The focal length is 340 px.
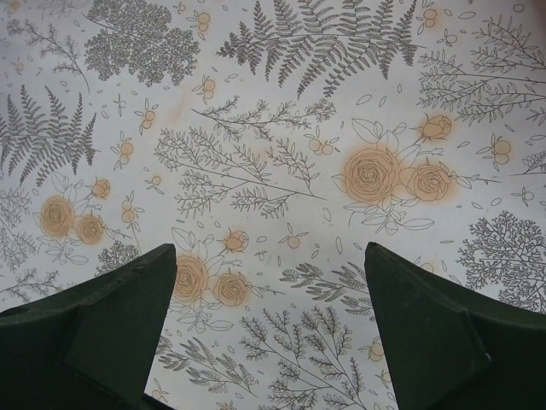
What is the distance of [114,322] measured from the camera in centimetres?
9.1

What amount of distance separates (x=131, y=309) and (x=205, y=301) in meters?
0.18

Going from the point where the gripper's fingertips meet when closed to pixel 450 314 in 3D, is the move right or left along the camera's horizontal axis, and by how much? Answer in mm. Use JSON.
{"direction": "right", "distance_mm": 43}

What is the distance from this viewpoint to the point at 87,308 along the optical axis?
78 millimetres

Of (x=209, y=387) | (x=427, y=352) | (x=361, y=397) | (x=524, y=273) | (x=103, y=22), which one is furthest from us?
(x=103, y=22)

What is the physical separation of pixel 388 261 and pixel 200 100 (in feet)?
0.74

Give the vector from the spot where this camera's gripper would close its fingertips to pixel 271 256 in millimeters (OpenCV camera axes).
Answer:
(0, 19, 115)

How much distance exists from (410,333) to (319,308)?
6.29 inches

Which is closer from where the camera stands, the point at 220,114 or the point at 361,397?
the point at 361,397

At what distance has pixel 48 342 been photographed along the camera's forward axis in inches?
2.54

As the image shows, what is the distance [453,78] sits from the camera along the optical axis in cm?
23.6

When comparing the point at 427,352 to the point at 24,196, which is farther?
the point at 24,196

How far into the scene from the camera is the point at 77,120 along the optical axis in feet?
1.04

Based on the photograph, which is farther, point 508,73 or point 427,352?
point 508,73

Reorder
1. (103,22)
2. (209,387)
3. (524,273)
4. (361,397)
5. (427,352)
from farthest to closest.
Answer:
(103,22)
(209,387)
(361,397)
(524,273)
(427,352)

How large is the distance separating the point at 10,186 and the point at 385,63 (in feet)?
1.21

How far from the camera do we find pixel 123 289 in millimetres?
96

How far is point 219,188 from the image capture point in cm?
27.8

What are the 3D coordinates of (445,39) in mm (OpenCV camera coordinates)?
(124, -122, 239)

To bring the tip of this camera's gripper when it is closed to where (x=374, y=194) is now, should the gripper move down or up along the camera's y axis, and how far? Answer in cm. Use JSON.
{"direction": "up", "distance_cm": 3.0}

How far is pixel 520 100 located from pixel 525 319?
219 millimetres

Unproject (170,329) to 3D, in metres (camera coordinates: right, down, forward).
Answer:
(-0.088, 0.102, 0.284)

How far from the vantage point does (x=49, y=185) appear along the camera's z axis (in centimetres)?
32.1

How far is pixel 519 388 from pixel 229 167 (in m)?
0.24

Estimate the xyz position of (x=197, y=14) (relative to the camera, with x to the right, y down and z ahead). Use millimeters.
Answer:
(-66, -168, 288)

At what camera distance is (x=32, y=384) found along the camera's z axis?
6.3cm

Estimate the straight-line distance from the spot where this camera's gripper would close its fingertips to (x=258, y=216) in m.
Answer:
0.12
